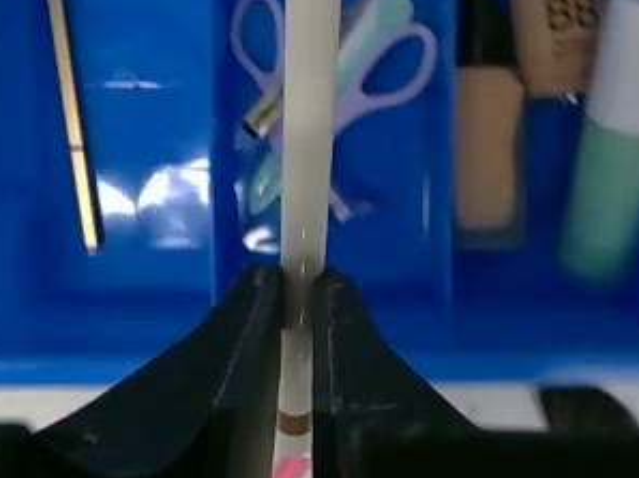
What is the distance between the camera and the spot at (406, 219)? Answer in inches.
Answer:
Looks like 13.6 inches.
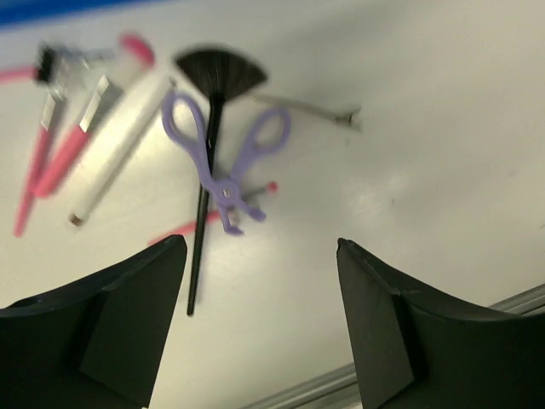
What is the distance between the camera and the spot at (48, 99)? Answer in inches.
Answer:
Looks like 8.3 inches.
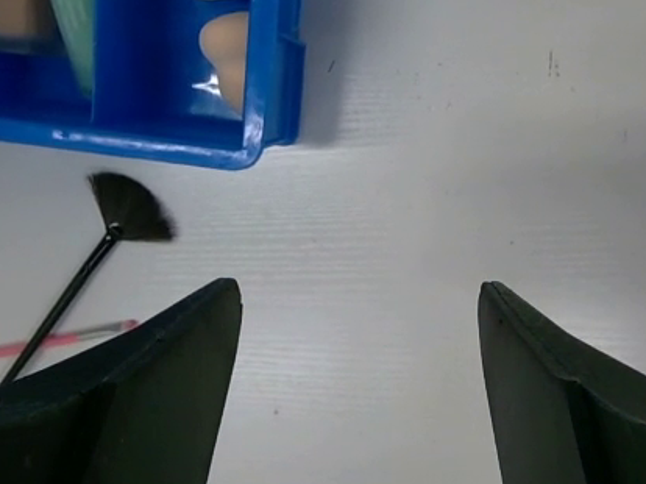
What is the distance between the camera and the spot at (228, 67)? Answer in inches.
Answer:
Looks like 11.7 inches.
